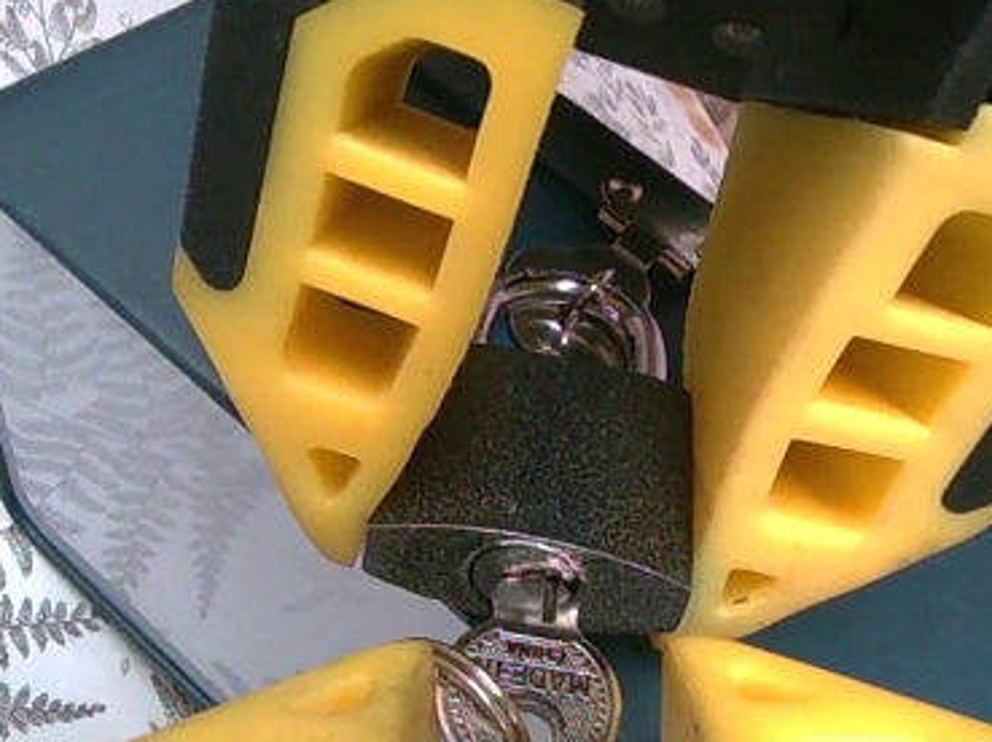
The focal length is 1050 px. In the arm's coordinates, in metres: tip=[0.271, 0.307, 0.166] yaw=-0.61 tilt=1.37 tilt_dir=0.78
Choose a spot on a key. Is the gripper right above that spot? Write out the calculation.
Key: pixel (536, 651)
Where the gripper would land: (515, 711)
Error right in the picture ~ 0.000 m
Error up in the picture ~ 0.005 m
Picture right, in the arm's axes = (cos(yaw), sin(yaw)) = (cos(-0.61), sin(-0.61)) = (0.820, -0.573)
Picture up, in the arm's axes = (-sin(yaw), cos(yaw)) = (0.573, 0.820)
Move = error right * picture right + error up * picture up = 0.000 * (0.820, -0.573) + 0.005 * (0.573, 0.820) = (0.003, 0.004) m
Goal = tip + move = (0.271, 0.307) + (0.003, 0.004) = (0.274, 0.311) m
Distance to move = sqrt(0.003**2 + 0.004**2) = 0.005 m
Lined up (within 0.02 m)? 0.005 < 0.02, so yes
